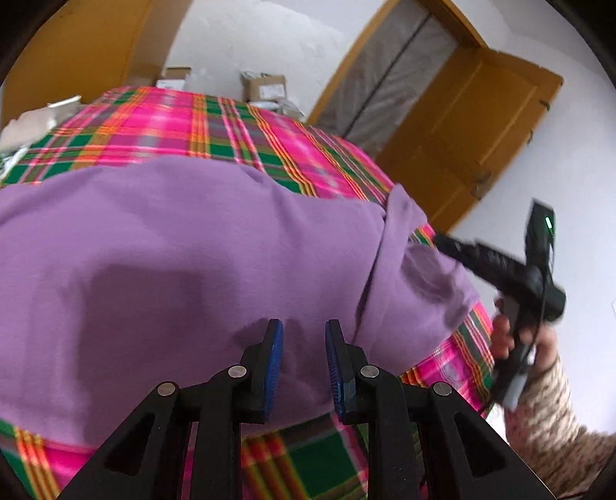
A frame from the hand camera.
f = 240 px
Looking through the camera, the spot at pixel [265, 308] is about 13.3 centimetres away.
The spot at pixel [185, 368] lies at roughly 10.0 centimetres from the camera.
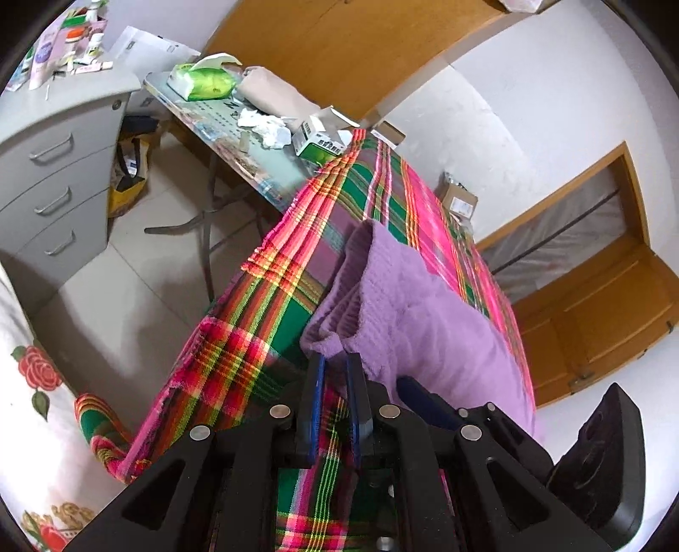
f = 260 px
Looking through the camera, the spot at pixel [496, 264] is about 182.5 centimetres away.
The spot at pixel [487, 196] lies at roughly 130.2 centimetres from the camera.
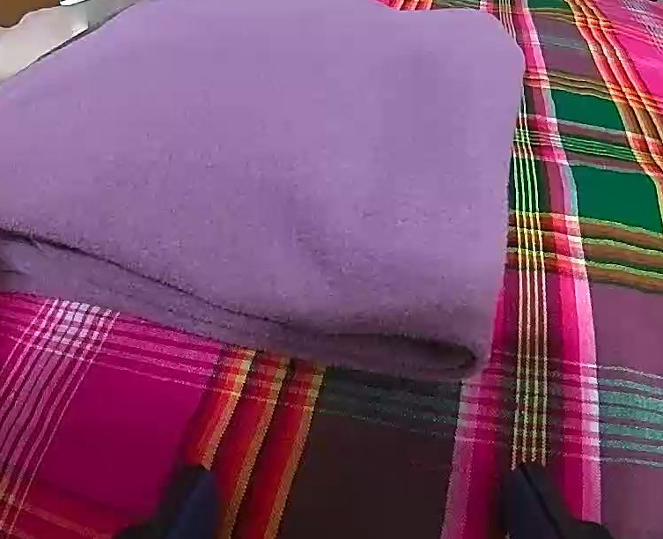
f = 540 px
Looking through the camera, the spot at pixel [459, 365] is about 13.2 centimetres away.
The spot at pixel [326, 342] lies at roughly 14.2 centimetres from the camera.
